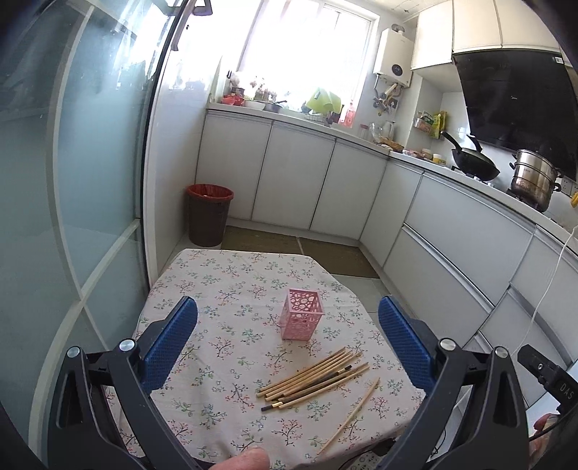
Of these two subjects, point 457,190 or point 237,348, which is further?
point 457,190

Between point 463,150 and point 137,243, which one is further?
point 463,150

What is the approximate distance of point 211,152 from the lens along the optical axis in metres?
1.19

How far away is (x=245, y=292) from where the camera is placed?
58.1 centimetres

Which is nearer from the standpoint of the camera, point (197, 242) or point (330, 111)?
point (197, 242)

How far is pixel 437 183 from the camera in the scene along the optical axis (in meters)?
0.89

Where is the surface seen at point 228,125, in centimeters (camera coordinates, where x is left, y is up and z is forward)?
(34.4, 63.9, 112.5)

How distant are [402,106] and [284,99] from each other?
40.72 inches

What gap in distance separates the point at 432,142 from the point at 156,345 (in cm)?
206.5

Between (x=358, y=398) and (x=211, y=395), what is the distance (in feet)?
0.95

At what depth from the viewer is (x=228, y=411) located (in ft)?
0.93

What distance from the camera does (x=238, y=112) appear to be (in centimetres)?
109.1

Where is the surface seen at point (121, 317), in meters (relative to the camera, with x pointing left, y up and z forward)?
(0.346, -0.165, 0.340)

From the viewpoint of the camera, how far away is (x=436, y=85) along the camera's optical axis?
4.050 feet

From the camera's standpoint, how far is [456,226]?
0.76 m

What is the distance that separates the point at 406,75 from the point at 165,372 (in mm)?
2203

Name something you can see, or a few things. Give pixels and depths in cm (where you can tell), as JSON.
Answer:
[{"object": "glass door", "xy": [71, 181]}, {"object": "red-lined bin", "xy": [208, 213], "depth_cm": 109.1}, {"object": "pink perforated holder", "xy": [302, 314], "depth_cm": 43.6}, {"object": "floral cloth", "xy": [223, 289], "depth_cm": 56.6}]

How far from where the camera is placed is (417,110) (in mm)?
1364
